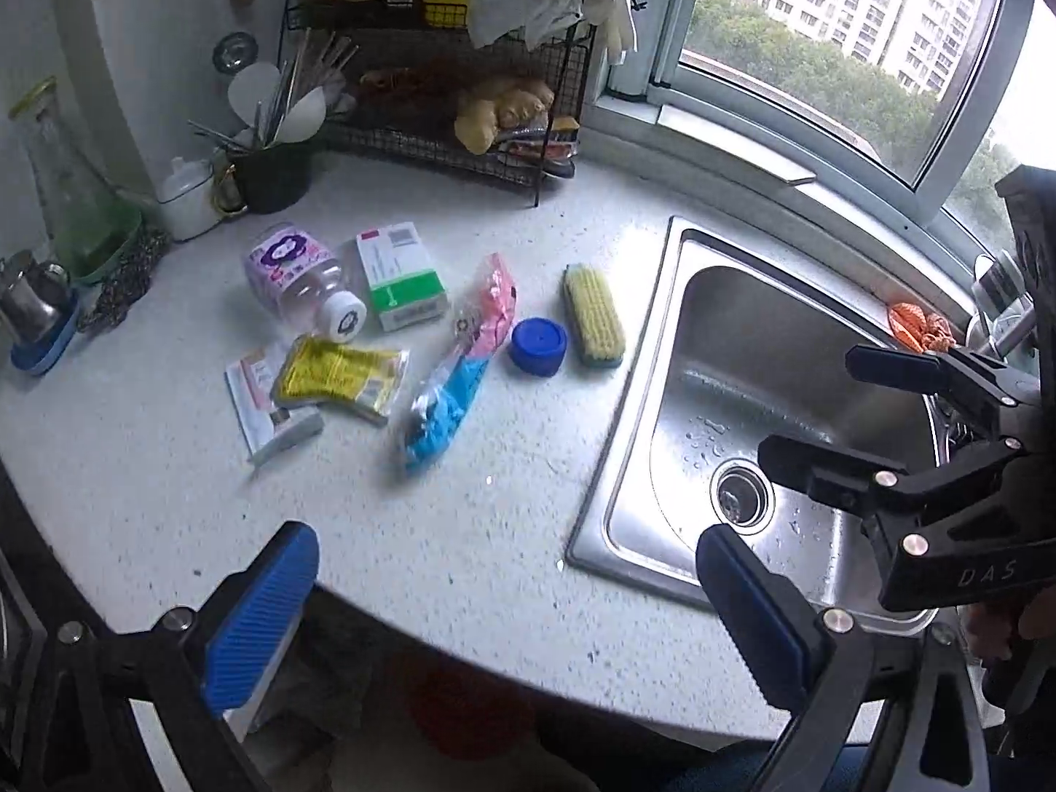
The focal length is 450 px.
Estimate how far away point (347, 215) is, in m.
0.430
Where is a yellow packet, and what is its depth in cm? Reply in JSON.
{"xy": [339, 378], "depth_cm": 32.0}
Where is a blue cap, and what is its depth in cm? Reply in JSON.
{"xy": [536, 346], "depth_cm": 33.4}
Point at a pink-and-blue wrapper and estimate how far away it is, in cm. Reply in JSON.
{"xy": [456, 364], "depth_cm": 30.4}
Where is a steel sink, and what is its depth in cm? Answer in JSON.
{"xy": [650, 414], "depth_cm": 33.5}
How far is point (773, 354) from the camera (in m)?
0.510
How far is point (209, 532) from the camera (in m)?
0.255
